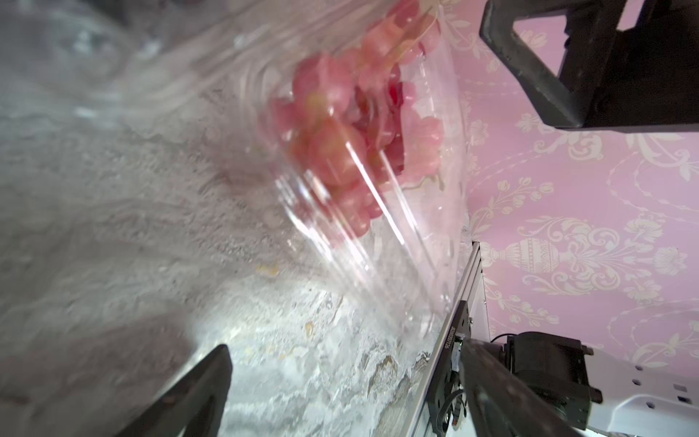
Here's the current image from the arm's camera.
Of the surface at (x=601, y=151) and the surface at (x=612, y=73), which sits deeper in the scene?
A. the surface at (x=612, y=73)
B. the surface at (x=601, y=151)
B
Any idea how far the surface at (x=557, y=360) is from the surface at (x=601, y=151)?
A. 18 centimeters
B. 26 centimeters
C. 38 centimeters
C
Is the surface at (x=557, y=360) farther from the camera than the surface at (x=262, y=367)?
A. Yes
B. No
A
Please report the distance between the lens and the surface at (x=256, y=214).
A. 13 centimeters
B. 25 centimeters
C. 6 centimeters
D. 3 centimeters
A
Give me the direct distance from the surface at (x=611, y=182) to the surface at (x=633, y=397).
A. 37 centimeters
B. 17 centimeters
A
the surface at (x=633, y=397) or the surface at (x=611, y=182) nearer to camera
A. the surface at (x=611, y=182)
B. the surface at (x=633, y=397)
B
What's the length of the vector from the surface at (x=262, y=367) to the surface at (x=256, y=214)?
A. 4 centimeters
B. 7 centimeters
C. 14 centimeters
D. 28 centimeters
B
